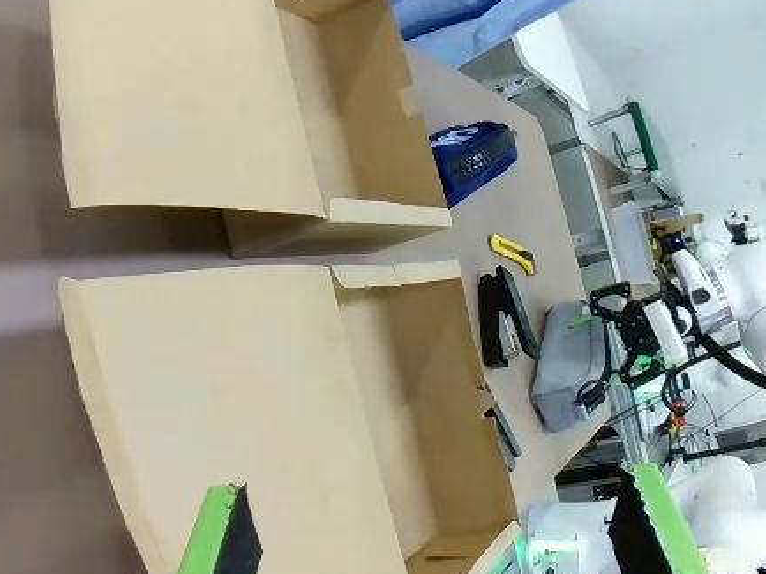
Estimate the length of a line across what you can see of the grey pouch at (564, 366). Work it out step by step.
True size ~ 8.9 cm
Endpoints: (539, 361), (601, 374)
Size in the image = sqrt((601 - 539)**2 + (374 - 361)**2) = 63 px
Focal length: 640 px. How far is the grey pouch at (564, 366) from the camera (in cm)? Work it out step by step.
Distance = focal length * true size / size in the image = 640 * 8.9 / 63 = 90.4 cm
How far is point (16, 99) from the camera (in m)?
0.303
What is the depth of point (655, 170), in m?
2.033
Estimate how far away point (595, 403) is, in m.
0.884
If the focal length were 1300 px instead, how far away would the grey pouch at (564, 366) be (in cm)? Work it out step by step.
Distance = focal length * true size / size in the image = 1300 * 8.9 / 63 = 183.7 cm
